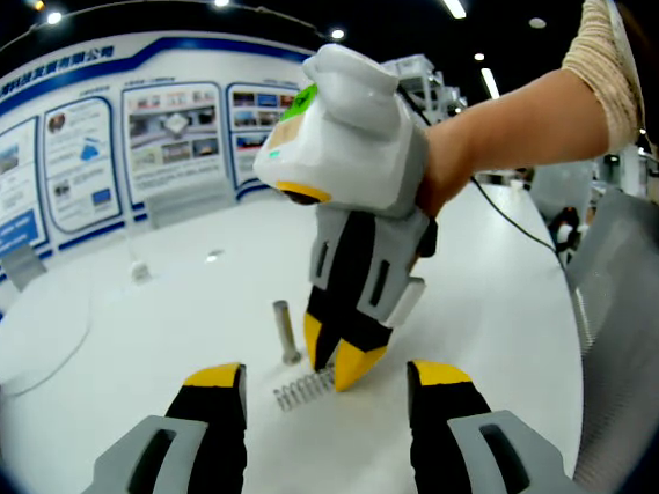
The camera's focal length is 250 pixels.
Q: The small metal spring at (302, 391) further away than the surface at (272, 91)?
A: no
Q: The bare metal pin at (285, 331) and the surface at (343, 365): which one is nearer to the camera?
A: the surface at (343, 365)
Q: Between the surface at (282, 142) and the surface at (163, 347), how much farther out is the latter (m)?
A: 0.098 m
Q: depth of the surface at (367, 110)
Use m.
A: 0.085 m
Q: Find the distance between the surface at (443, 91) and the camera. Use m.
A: 2.305 m
